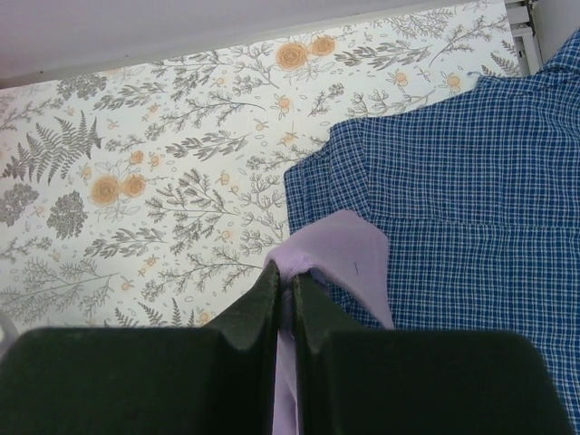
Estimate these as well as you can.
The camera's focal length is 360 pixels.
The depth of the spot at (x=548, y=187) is 31.7 cm.
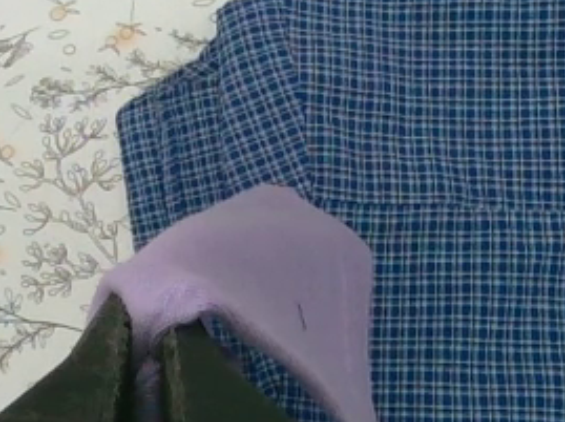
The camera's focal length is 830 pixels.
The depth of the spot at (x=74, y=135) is 41.2 cm.
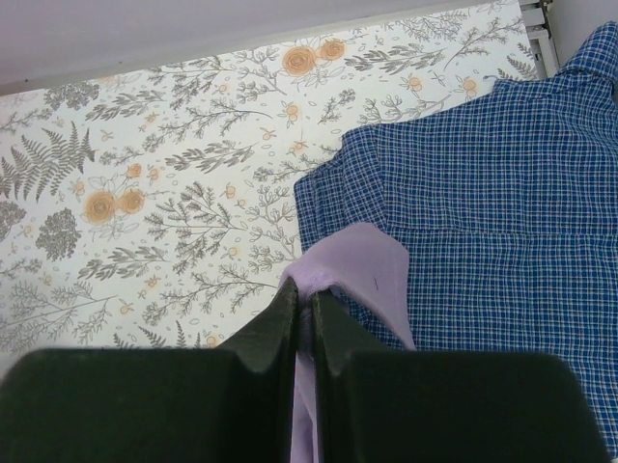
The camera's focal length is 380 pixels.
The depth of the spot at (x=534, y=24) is 42.6 cm.
